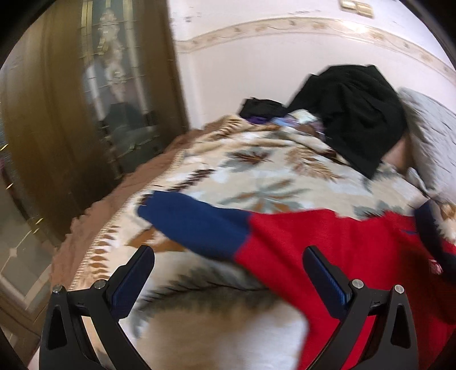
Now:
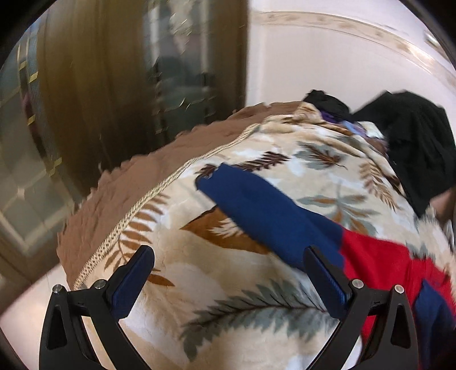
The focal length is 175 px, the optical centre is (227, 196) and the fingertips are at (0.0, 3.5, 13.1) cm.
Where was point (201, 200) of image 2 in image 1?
[139, 223]
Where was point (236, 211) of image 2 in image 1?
[163, 225]
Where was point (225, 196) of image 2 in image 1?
[155, 216]
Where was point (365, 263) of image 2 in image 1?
[275, 238]
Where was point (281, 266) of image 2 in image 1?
[196, 258]
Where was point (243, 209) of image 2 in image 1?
[167, 221]
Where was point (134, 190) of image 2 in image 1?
[95, 227]
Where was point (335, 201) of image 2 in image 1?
[255, 193]
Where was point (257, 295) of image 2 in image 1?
[178, 282]
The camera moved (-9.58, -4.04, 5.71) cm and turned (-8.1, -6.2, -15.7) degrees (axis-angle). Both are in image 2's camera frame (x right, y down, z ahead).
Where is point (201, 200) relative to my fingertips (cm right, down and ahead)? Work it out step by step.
In image 1: (139, 223)
Lens distortion: too large to triangulate
Estimated depth ≈ 25.8 cm
Right of the camera = (x − centre x) × depth / focal length = (201 − 227) × 25.8 / 175 = -3.8 cm
Down from the camera = (y − centre y) × depth / focal length = (200 − 196) × 25.8 / 175 = 0.6 cm
Offset = (right, down, depth) − fingertips = (-3.8, 0.6, 25.8) − (0.0, 3.5, 13.1) = (-3.8, -2.9, 12.7) cm
If I closed now, would that point be between the fingertips? no
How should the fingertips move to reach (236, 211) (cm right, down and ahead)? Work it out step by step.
In image 1: (163, 225)
Lens distortion: too large to triangulate
Estimated depth ≈ 23.6 cm
Right of the camera = (x − centre x) × depth / focal length = (236 − 227) × 23.6 / 175 = 1.2 cm
Down from the camera = (y − centre y) × depth / focal length = (211 − 196) × 23.6 / 175 = 2.0 cm
Offset = (right, down, depth) − fingertips = (1.2, 2.0, 23.6) − (0.0, 3.5, 13.1) = (1.2, -1.5, 10.5) cm
If I closed now, would that point be between the fingertips? no
